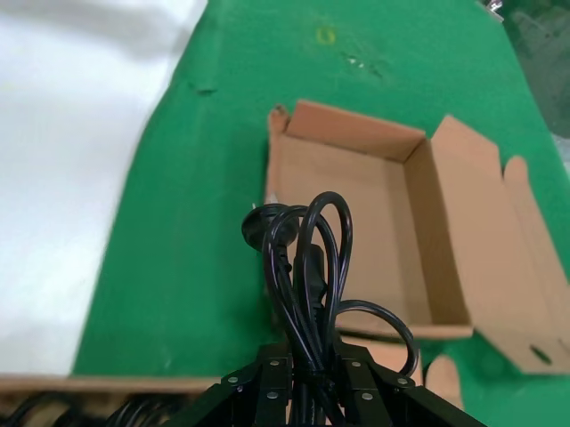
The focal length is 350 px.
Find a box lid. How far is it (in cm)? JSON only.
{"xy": [511, 275], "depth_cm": 42.0}
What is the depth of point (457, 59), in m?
0.659
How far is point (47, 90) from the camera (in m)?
0.379
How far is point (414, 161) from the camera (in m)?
0.462
